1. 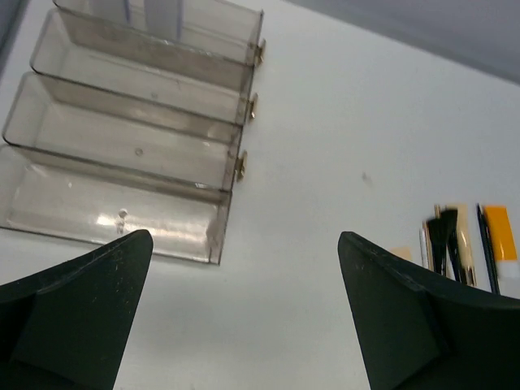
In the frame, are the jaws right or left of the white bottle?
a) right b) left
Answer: a) right
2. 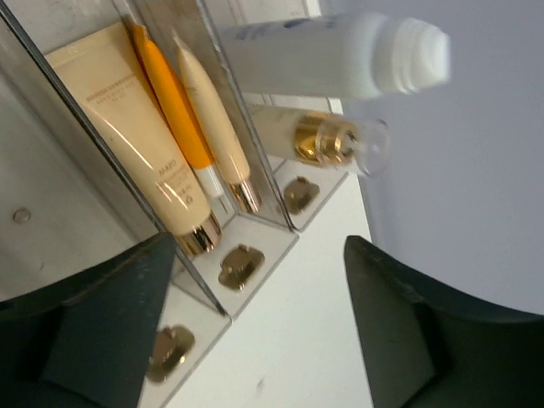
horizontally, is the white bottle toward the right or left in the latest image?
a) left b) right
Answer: b) right
